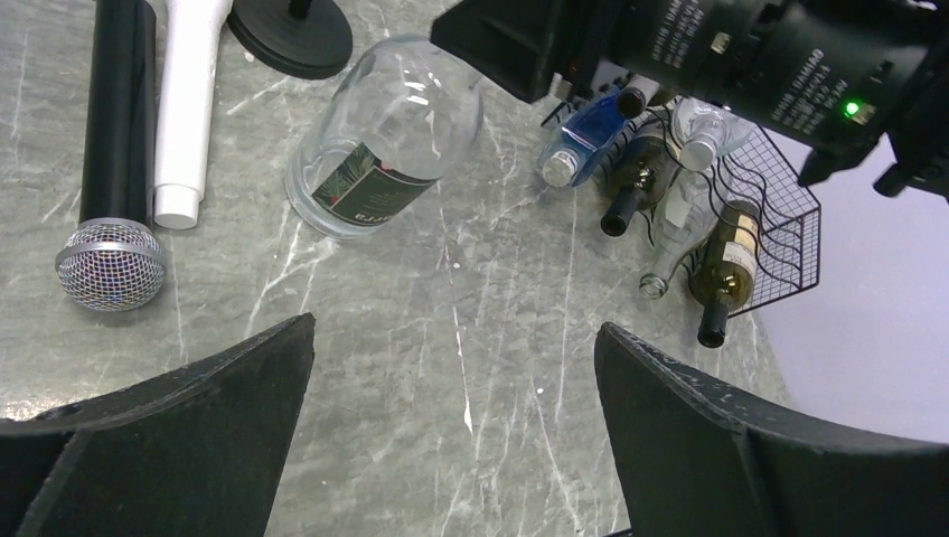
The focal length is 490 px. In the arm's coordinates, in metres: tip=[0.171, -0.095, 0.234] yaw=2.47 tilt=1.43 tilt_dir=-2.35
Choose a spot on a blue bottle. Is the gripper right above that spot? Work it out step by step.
Blue bottle: pixel (567, 161)
Where the gripper would land: (260, 435)
Offset right in the picture ≈ 0.232 m
Offset up in the picture ≈ 0.294 m
Picture right, in the arm's axes = (cos(yaw), sin(yaw)) = (cos(2.47), sin(2.47)) = (-0.783, 0.622)
Picture up, in the arm's axes = (-sin(yaw), cos(yaw)) = (-0.622, -0.783)
Move = offset right · picture right + offset up · picture up = 0.232 · (-0.783, 0.622) + 0.294 · (-0.622, -0.783) = (-0.365, -0.086) m
Goal = tip + move = (0.171, -0.095) + (-0.365, -0.086) = (-0.194, -0.181) m
Length of the move = √((-0.365)² + (-0.086)²) = 0.375 m
Lined up (within 0.02 m)? 0.375 ≥ 0.02, so no
